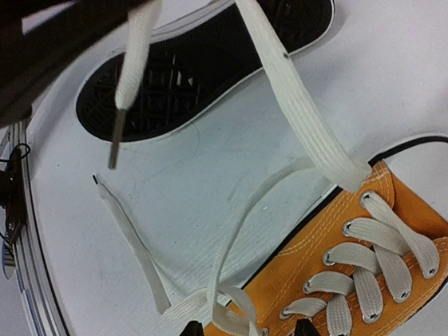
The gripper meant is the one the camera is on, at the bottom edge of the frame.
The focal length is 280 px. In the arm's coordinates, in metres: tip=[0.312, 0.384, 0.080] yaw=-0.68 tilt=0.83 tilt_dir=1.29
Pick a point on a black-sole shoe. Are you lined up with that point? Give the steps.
Black-sole shoe: at (194, 67)
Where the gripper would land, going straight down: (275, 319)
Offset right in the image ≈ -0.062 m
Offset up in the image ≈ 0.171 m
Image right, in the arm's axes = (cos(yaw), sin(yaw)) = (cos(-0.68), sin(-0.68)) = (0.778, -0.629)
Image up, in the arm's axes = (-sin(yaw), cos(yaw)) = (0.629, 0.778)
Move = offset right × image right + offset up × image up = -0.062 × (0.778, -0.629) + 0.171 × (0.629, 0.778) = (0.059, 0.172) m
Target = tip + move = (0.312, 0.384) + (0.059, 0.172) = (0.371, 0.556) m
Length of the move = √(0.059² + 0.172²) = 0.182 m
Lined up (within 0.02 m)? 0.182 ≥ 0.02, so no
